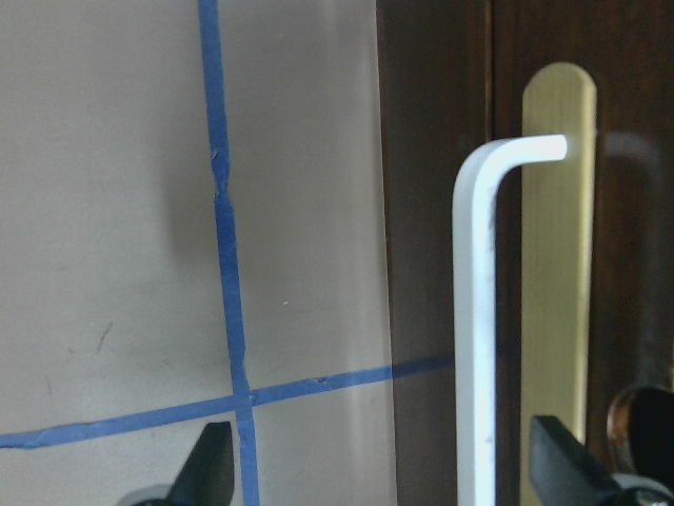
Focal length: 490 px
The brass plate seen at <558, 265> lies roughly 79 millimetres from the fingertips.
